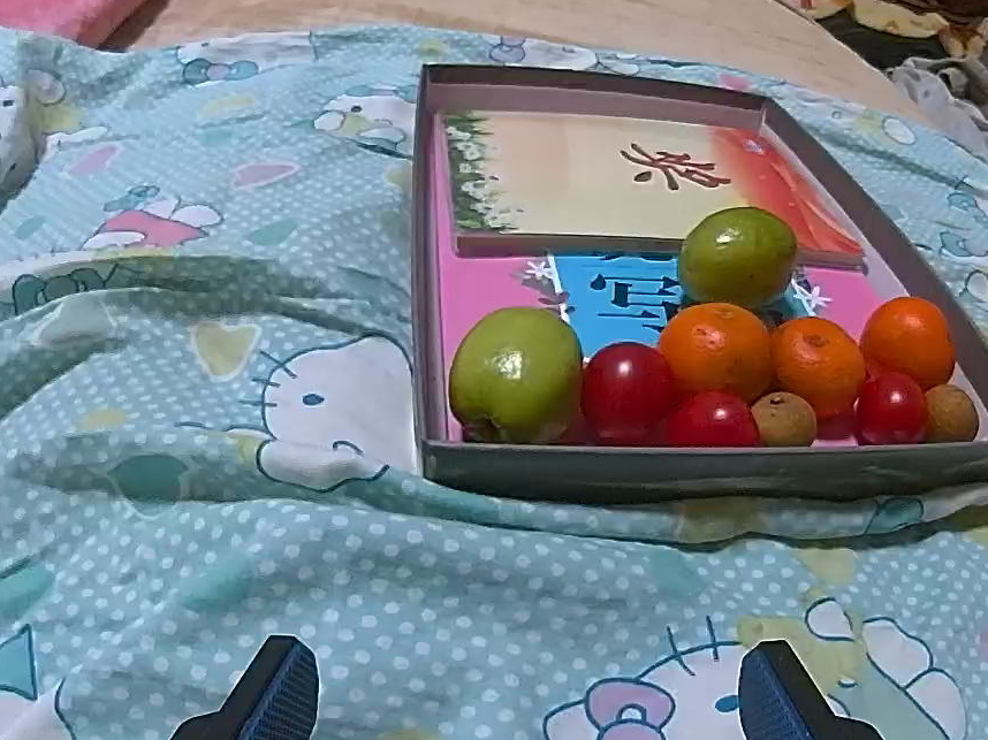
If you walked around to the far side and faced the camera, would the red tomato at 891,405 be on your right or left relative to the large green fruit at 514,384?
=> left
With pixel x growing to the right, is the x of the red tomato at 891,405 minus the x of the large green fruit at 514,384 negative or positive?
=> positive
